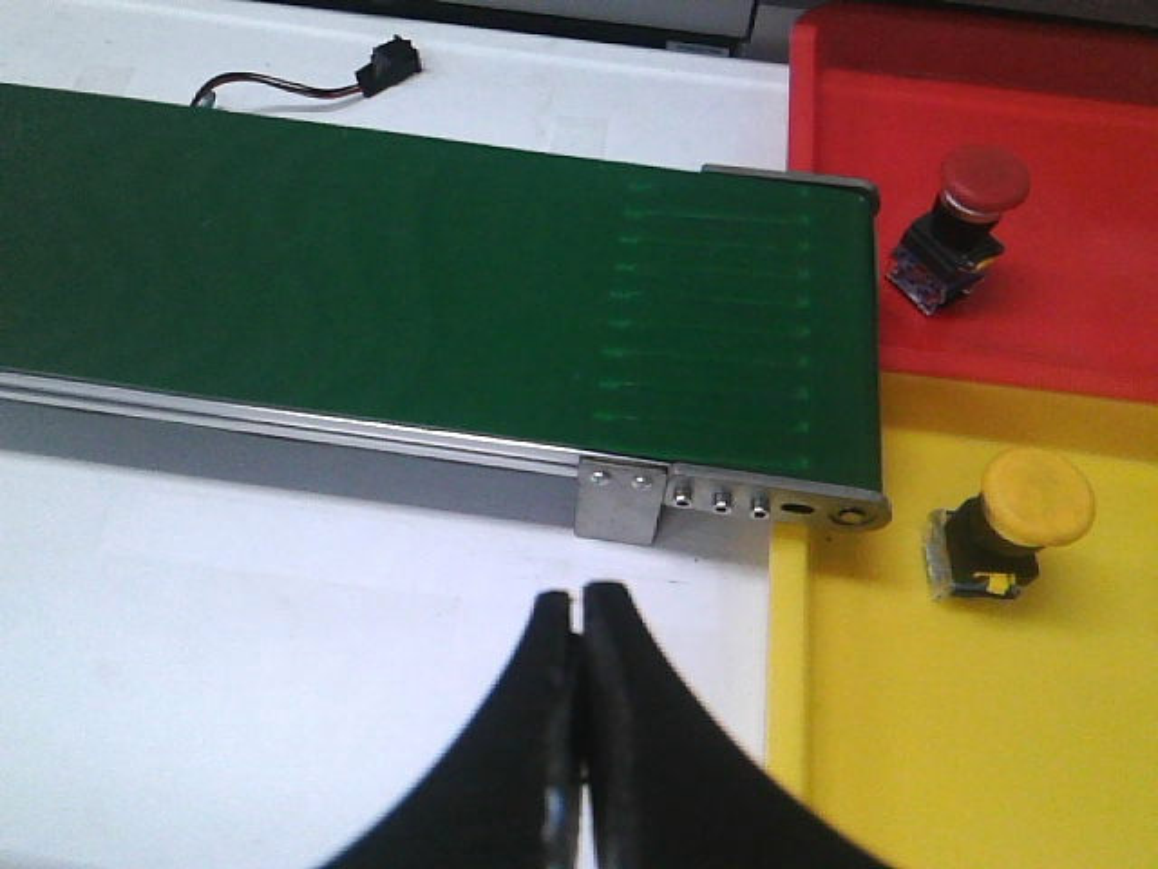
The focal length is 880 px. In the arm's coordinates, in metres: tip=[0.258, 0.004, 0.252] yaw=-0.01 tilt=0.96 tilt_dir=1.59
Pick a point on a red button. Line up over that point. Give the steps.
Red button: at (979, 189)
Going straight down, the gripper lands: below the picture
Offset right in the picture ≈ 0.167 m
Offset up in the picture ≈ 0.252 m
Picture right, in the arm's axes = (cos(yaw), sin(yaw)) = (cos(-0.01), sin(-0.01)) = (1.000, -0.010)
Picture up, in the arm's axes = (-sin(yaw), cos(yaw)) = (0.010, 1.000)
Move = offset right · picture right + offset up · picture up = 0.167 · (1.000, -0.010) + 0.252 · (0.010, 1.000) = (0.170, 0.250) m
New position = tip + move = (0.258, 0.004) + (0.170, 0.250) = (0.428, 0.254) m
Length of the move = √(0.170² + 0.250²) = 0.302 m
Already lined up (within 0.02 m)? 0.302 ≥ 0.02, so no
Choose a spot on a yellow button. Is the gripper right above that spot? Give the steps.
Yellow button: at (1030, 506)
Going straight down, the gripper lands: below the picture
Offset right in the picture ≈ 0.147 m
Offset up in the picture ≈ 0.104 m
Picture right, in the arm's axes = (cos(yaw), sin(yaw)) = (cos(-0.01), sin(-0.01)) = (1.000, -0.010)
Picture up, in the arm's axes = (-sin(yaw), cos(yaw)) = (0.010, 1.000)
Move = offset right · picture right + offset up · picture up = 0.147 · (1.000, -0.010) + 0.104 · (0.010, 1.000) = (0.148, 0.103) m
New position = tip + move = (0.258, 0.004) + (0.148, 0.103) = (0.406, 0.107) m
Length of the move = √(0.148² + 0.103²) = 0.180 m
Lined up (within 0.02 m)? 0.180 ≥ 0.02, so no
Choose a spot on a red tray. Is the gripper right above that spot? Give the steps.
Red tray: at (1068, 288)
Going straight down, the gripper lands: below the picture
Offset right in the picture ≈ 0.238 m
Offset up in the picture ≈ 0.262 m
Picture right, in the arm's axes = (cos(yaw), sin(yaw)) = (cos(-0.01), sin(-0.01)) = (1.000, -0.010)
Picture up, in the arm's axes = (-sin(yaw), cos(yaw)) = (0.010, 1.000)
Move = offset right · picture right + offset up · picture up = 0.238 · (1.000, -0.010) + 0.262 · (0.010, 1.000) = (0.241, 0.260) m
New position = tip + move = (0.258, 0.004) + (0.241, 0.260) = (0.499, 0.264) m
Length of the move = √(0.241² + 0.260²) = 0.355 m
Lined up (within 0.02 m)? 0.355 ≥ 0.02, so no
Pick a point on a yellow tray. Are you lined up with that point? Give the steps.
Yellow tray: at (943, 723)
Going straight down, the gripper lands: below the picture
Offset right in the picture ≈ 0.123 m
Offset up in the picture ≈ 0.052 m
Picture right, in the arm's axes = (cos(yaw), sin(yaw)) = (cos(-0.01), sin(-0.01)) = (1.000, -0.010)
Picture up, in the arm's axes = (-sin(yaw), cos(yaw)) = (0.010, 1.000)
Move = offset right · picture right + offset up · picture up = 0.123 · (1.000, -0.010) + 0.052 · (0.010, 1.000) = (0.124, 0.051) m
New position = tip + move = (0.258, 0.004) + (0.124, 0.051) = (0.382, 0.055) m
Length of the move = √(0.124² + 0.051²) = 0.134 m
Lined up (within 0.02 m)? 0.134 ≥ 0.02, so no
